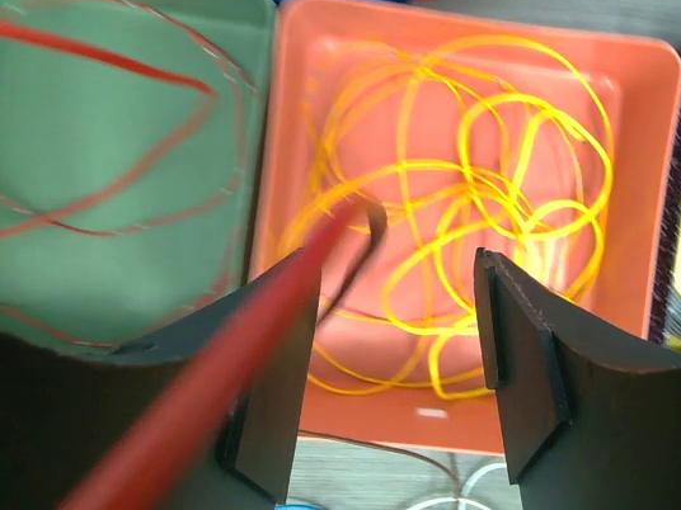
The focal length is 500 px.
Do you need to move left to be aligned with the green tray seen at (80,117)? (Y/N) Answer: Y
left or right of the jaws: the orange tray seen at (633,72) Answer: right
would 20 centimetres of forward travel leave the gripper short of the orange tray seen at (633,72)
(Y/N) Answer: N
